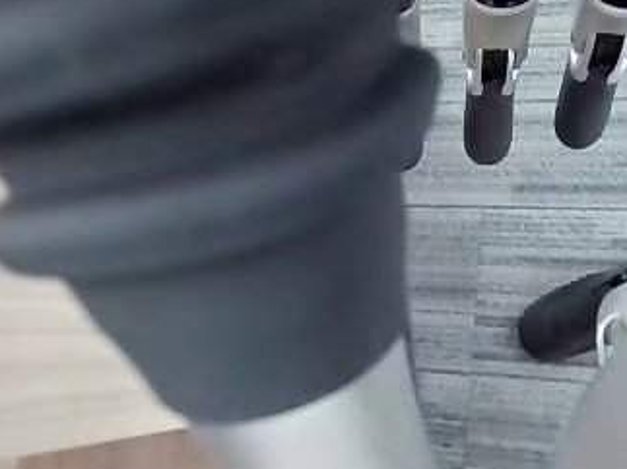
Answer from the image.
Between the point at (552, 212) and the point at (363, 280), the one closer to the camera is the point at (363, 280).
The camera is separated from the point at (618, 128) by 551 millimeters.
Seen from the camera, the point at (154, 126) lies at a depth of 49 millimeters.
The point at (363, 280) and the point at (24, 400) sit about 210 millimeters from each other.
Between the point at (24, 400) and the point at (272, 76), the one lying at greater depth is the point at (24, 400).
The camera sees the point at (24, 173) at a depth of 52 millimeters.
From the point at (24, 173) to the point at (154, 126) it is 12 millimeters.
